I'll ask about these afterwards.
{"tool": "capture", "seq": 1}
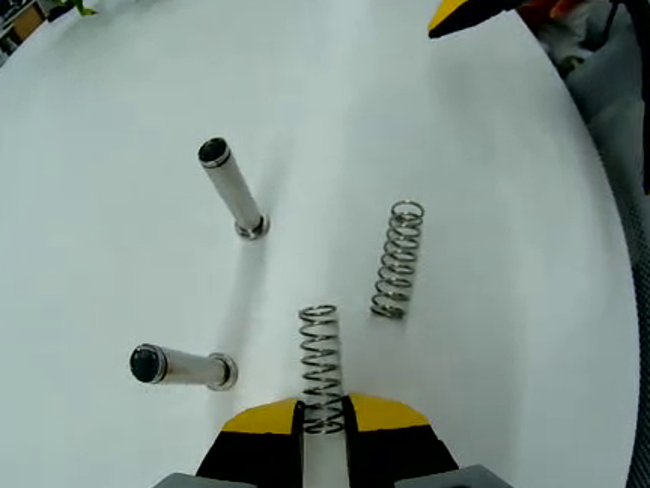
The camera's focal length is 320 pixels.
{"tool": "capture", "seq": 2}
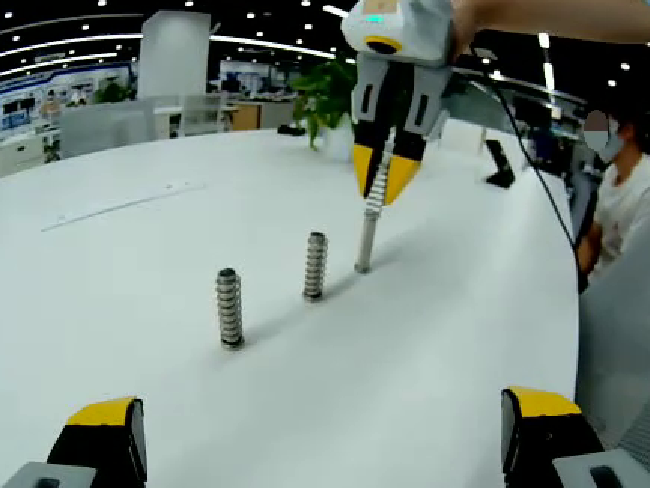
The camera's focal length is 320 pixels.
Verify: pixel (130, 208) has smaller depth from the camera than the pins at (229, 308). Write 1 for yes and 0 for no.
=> 0
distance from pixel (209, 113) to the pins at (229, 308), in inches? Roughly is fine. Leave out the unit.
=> 129
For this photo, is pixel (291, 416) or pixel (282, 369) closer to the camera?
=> pixel (291, 416)
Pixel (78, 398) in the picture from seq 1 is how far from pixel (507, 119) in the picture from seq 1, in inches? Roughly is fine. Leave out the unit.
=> 13
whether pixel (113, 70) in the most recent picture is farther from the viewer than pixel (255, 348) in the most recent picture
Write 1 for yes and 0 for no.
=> 1
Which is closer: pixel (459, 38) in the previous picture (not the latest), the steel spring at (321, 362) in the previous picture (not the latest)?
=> steel spring at (321, 362) in the previous picture (not the latest)
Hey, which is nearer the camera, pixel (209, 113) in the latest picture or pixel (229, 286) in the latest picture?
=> pixel (229, 286) in the latest picture
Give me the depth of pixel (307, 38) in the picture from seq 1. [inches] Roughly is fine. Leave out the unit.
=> 9
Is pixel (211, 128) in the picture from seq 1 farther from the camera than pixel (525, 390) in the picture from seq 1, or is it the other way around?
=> pixel (211, 128) in the picture from seq 1
